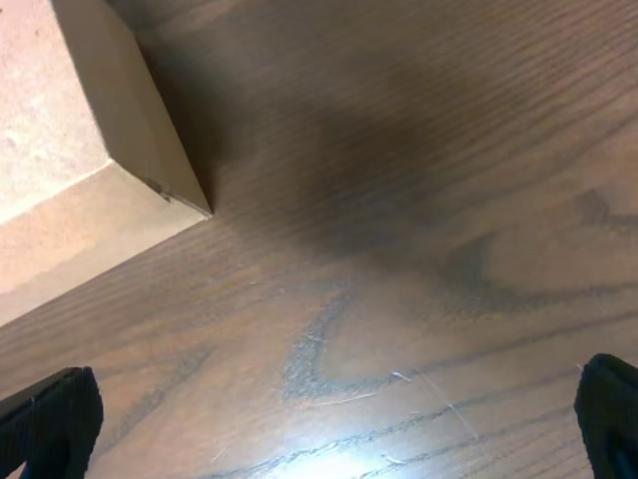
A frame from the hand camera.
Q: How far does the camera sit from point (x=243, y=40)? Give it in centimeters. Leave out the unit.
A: 27.4
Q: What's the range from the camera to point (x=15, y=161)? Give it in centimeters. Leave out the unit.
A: 16.4
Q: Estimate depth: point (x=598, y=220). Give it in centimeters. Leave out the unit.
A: 22.9
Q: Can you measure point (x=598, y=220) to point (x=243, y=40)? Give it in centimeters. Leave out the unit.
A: 21.9
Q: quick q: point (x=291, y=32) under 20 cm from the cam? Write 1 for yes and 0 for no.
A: 0
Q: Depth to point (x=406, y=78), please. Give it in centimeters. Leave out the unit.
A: 25.5
